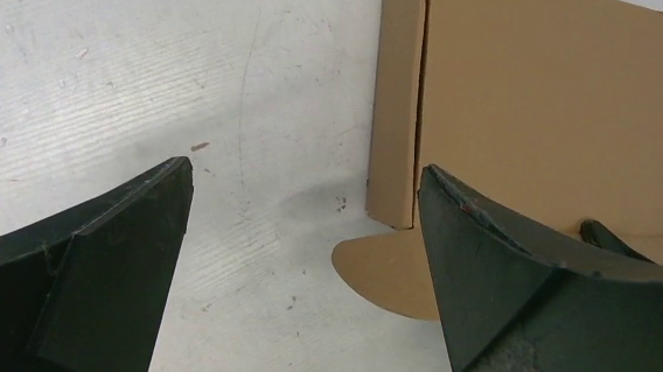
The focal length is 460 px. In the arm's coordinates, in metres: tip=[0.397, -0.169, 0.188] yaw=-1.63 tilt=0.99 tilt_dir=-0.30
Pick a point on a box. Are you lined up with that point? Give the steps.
Box: at (545, 91)
Spot straight below the gripper: (229, 158)
Offset right in the picture ≈ 0.210 m
Offset up in the picture ≈ 0.049 m
Picture right, in the arm's axes = (cos(yaw), sin(yaw)) = (cos(-1.63), sin(-1.63)) = (-0.059, -0.998)
Picture up, in the arm's axes = (-sin(yaw), cos(yaw)) = (0.998, -0.059)
Move = offset right · picture right + offset up · picture up = 0.210 · (-0.059, -0.998) + 0.049 · (0.998, -0.059) = (0.037, -0.212) m
Target = tip + move = (0.397, -0.169) + (0.037, -0.212) = (0.434, -0.381) m
Distance to move = √(0.037² + (-0.212)²) = 0.215 m
Lined up (within 0.02 m)? 0.215 ≥ 0.02, so no
